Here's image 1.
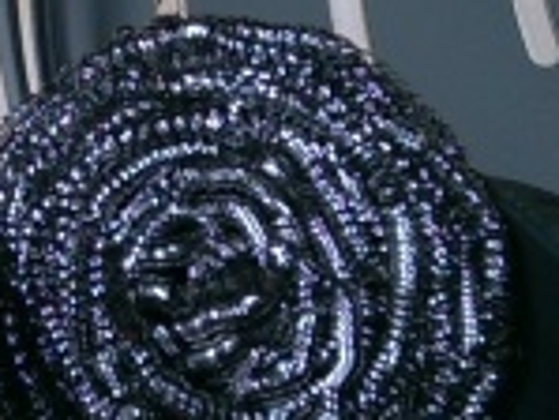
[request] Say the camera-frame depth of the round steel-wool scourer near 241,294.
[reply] 69 millimetres, roughly.
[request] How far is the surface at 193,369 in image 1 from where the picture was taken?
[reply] About 68 millimetres.
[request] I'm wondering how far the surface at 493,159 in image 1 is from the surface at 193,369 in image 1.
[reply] Best guess: 133 millimetres.
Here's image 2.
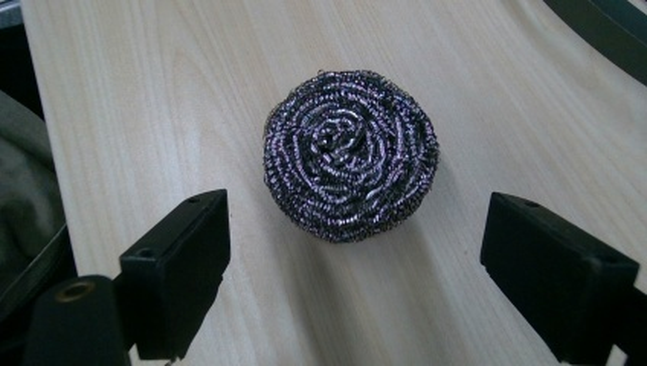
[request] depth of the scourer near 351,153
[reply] Roughly 102 millimetres.
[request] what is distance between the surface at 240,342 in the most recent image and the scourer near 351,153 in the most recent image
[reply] approx 86 millimetres
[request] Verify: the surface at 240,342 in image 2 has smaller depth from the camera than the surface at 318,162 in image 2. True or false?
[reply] False.
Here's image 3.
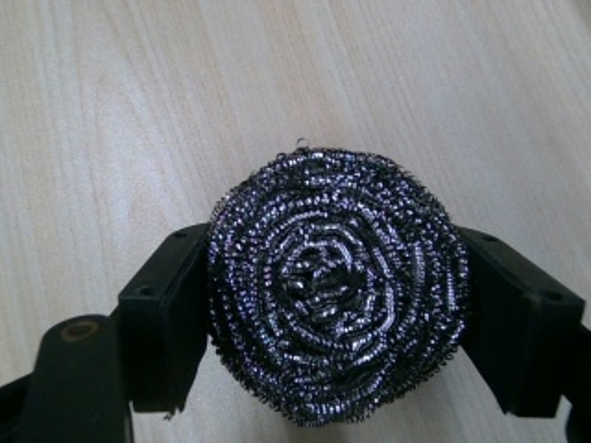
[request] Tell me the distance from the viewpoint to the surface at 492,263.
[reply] The surface at 492,263 sits about 76 millimetres away.
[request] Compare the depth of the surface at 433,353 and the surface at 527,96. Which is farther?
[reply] It would be the surface at 527,96.
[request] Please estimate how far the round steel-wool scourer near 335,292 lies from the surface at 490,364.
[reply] Just about 35 millimetres.
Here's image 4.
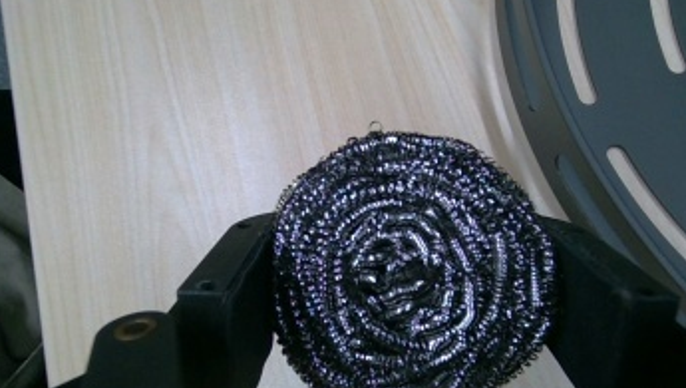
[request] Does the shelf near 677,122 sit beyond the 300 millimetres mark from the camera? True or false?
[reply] False.
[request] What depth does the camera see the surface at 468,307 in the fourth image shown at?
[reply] Maybe 66 millimetres.
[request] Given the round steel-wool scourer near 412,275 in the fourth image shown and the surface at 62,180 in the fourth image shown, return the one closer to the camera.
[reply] The round steel-wool scourer near 412,275 in the fourth image shown sits closer.
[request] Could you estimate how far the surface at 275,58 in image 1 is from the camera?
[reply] I'd say 73 millimetres.
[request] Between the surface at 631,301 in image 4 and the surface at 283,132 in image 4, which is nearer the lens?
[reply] The surface at 631,301 in image 4 is closer to the camera.
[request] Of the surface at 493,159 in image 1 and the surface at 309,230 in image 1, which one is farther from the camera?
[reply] The surface at 493,159 in image 1 is the farther one.
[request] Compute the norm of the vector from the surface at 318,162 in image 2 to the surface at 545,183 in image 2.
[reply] The distance is about 98 millimetres.
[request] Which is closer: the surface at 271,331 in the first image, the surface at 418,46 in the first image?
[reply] It looks like the surface at 271,331 in the first image is nearer.
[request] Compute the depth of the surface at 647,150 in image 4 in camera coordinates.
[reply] Looks like 176 millimetres.
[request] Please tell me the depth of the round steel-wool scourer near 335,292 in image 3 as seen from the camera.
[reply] The camera is 68 millimetres from the round steel-wool scourer near 335,292 in image 3.
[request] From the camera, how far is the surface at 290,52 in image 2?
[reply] 155 millimetres.
